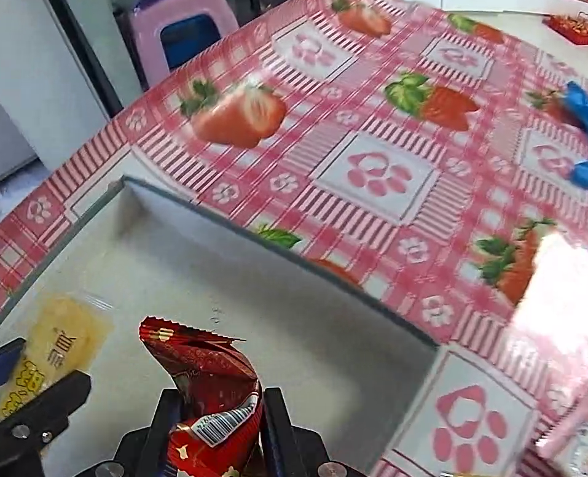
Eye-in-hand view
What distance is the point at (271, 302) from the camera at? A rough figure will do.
20 cm.
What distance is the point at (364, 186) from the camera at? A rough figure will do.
25 cm.
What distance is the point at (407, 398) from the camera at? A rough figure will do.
16 cm.
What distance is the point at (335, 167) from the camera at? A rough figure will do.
26 cm.
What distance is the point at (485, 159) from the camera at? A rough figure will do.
27 cm.
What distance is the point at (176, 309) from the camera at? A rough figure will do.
20 cm.
